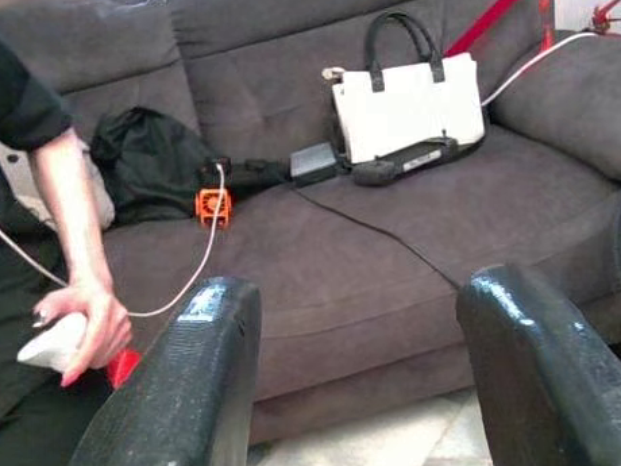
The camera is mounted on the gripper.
Input: Range to the spot at pixel (443,76)? Tell me briefly.
Output: The depth of the spot at pixel (443,76) is 112.4 cm.
Input: Report the depth value at the spot at pixel (362,115). Tell me briefly.
Output: The depth of the spot at pixel (362,115) is 110.7 cm.
Input: What depth does the camera see the spot at pixel (467,145) at? Tell me briefly.
Output: Looking through the camera, the spot at pixel (467,145) is about 106.5 cm away.
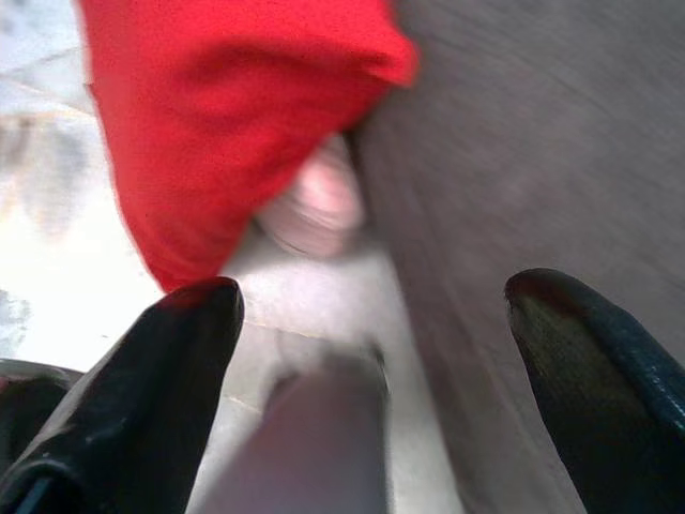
Input: Range to the spot at pixel (173,28)? Tell me briefly.
Output: The depth of the spot at pixel (173,28) is 22.4 cm.
Input: Report the depth value at the spot at pixel (515,322). Tell me briefly.
Output: The depth of the spot at pixel (515,322) is 9.8 cm.
Input: What depth does the camera see the spot at pixel (440,39) at? Tell me briefly.
Output: Looking through the camera, the spot at pixel (440,39) is about 21.2 cm away.
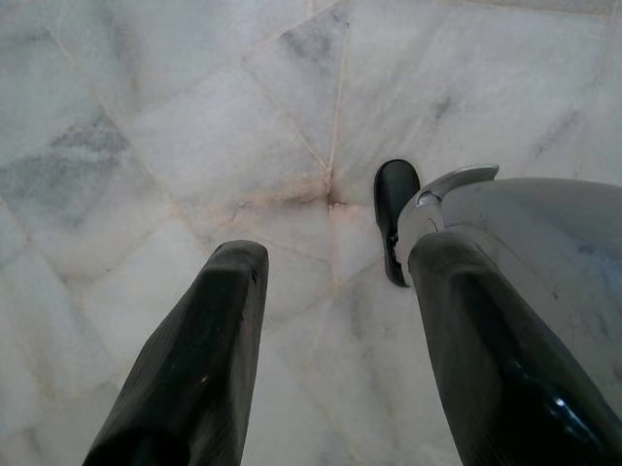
Input: Range to the spot at pixel (482,286)? Tell me briefly.
Output: The depth of the spot at pixel (482,286) is 7.0 cm.
Input: Report the depth value at the spot at pixel (422,122). Tell me briefly.
Output: The depth of the spot at pixel (422,122) is 58.5 cm.
Input: What depth does the camera see the spot at pixel (421,138) at? Tell me briefly.
Output: Looking through the camera, the spot at pixel (421,138) is about 58.8 cm away.
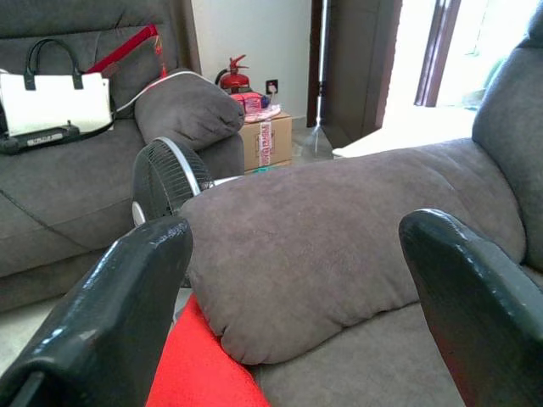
Input: Range to the spot at pixel (137,97)? Tell me briefly.
Output: The depth of the spot at pixel (137,97) is 120.8 cm.
Input: Report the depth value at the spot at pixel (100,93). Tell me briefly.
Output: The depth of the spot at pixel (100,93) is 108.6 cm.
Input: What depth does the camera see the spot at pixel (428,187) at? Tell me briefly.
Output: Looking through the camera, the spot at pixel (428,187) is about 55.4 cm away.
